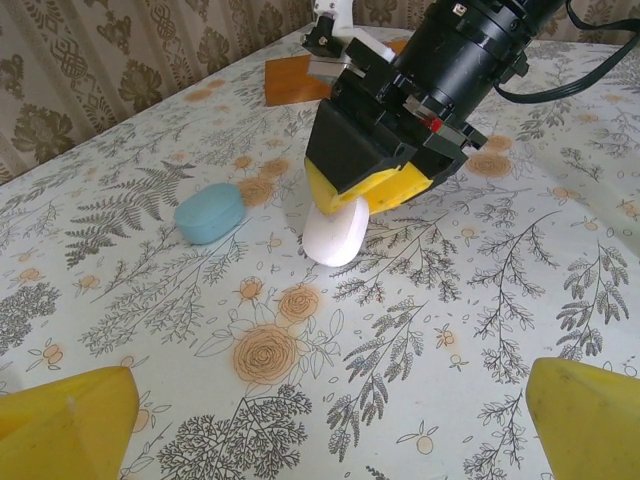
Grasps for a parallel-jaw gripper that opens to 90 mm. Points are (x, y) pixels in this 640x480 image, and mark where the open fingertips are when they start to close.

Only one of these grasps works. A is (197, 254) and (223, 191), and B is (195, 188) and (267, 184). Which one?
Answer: A

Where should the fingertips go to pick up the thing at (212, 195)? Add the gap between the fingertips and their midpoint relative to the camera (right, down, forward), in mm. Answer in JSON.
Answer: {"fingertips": [[158, 232], [261, 226]], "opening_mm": 88, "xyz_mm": [-94, -9, 322]}

